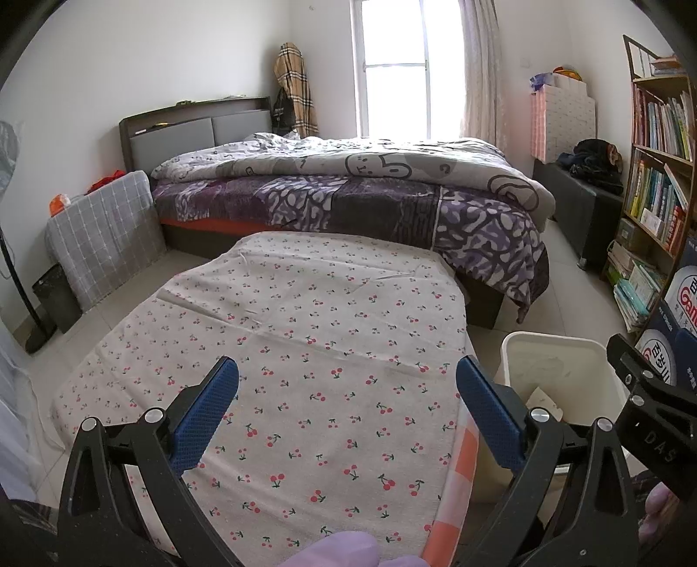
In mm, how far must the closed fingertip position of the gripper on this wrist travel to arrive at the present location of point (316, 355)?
229

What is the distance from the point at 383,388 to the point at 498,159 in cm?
131.0

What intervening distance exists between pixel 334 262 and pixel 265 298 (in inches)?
5.93

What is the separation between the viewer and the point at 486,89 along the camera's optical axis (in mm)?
1649

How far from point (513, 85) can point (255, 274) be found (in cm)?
262.0

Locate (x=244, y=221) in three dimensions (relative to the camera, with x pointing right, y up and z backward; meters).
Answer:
(-0.357, 0.219, -0.855)

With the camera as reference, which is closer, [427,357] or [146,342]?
[427,357]

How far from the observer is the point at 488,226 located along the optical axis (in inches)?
20.88

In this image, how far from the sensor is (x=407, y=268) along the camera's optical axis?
19.86 inches

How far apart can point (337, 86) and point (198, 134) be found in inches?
62.13

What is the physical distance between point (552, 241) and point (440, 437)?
1490 millimetres

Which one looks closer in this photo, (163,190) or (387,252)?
(387,252)

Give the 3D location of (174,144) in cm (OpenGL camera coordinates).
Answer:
(-122.3, 98.8, -139.3)

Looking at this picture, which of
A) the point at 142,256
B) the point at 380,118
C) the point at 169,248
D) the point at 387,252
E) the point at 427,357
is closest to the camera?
the point at 427,357

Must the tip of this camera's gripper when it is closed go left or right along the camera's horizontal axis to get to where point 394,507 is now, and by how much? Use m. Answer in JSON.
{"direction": "right", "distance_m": 0.042}

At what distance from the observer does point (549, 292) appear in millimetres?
835

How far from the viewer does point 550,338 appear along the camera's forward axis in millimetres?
328

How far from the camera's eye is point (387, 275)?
18.98 inches

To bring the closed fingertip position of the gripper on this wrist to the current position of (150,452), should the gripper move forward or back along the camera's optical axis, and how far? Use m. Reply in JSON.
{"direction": "back", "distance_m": 0.085}

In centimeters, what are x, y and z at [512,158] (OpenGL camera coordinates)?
(150.3, 116.6, -192.5)

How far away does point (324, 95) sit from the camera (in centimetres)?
237.9

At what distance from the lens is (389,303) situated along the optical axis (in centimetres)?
42.3

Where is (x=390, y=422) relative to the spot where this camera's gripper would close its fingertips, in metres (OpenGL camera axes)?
(0.045, -0.113, -0.130)

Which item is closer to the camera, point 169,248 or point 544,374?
point 544,374

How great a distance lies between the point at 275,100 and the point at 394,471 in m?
2.93

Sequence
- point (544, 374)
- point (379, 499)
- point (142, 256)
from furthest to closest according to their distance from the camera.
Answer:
point (142, 256), point (544, 374), point (379, 499)

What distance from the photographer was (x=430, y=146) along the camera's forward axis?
1.34m
